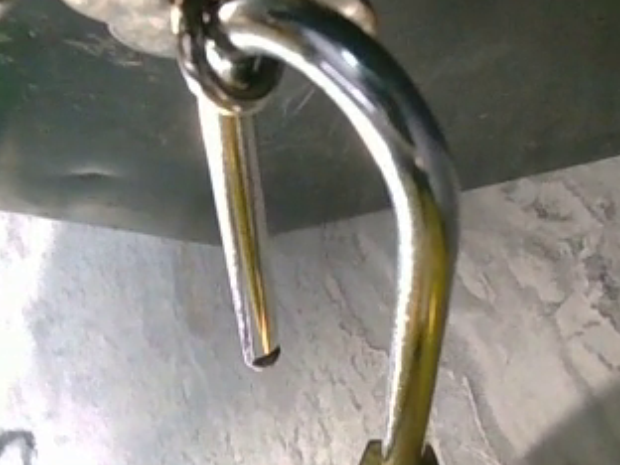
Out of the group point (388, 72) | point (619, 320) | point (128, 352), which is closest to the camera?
point (388, 72)

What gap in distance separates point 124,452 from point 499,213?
5.42 inches

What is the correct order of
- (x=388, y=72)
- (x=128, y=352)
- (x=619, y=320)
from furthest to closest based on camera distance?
(x=128, y=352) → (x=619, y=320) → (x=388, y=72)

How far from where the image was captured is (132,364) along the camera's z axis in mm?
211

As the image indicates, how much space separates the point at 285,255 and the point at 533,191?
63mm

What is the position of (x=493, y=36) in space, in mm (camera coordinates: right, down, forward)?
(16, -17, 67)

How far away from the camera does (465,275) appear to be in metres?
0.111

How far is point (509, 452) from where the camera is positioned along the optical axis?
9.9cm

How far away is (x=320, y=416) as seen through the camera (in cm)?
13.6

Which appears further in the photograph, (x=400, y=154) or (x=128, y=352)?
(x=128, y=352)

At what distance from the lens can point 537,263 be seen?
0.100 metres

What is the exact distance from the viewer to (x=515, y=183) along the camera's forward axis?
106 mm

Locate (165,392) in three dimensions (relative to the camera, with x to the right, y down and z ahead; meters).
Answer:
(-0.034, 0.038, 0.190)

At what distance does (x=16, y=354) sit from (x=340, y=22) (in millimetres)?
290

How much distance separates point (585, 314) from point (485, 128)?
0.088ft

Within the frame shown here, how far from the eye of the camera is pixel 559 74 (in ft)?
0.239

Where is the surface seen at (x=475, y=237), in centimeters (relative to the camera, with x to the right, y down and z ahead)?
(2.4, 0.1, 11.1)

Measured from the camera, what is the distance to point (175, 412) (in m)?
0.184

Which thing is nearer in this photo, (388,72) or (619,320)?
(388,72)

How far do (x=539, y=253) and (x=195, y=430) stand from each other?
0.334 ft

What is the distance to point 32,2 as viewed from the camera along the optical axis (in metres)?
0.064

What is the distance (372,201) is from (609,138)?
4.7cm

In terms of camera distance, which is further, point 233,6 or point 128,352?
point 128,352
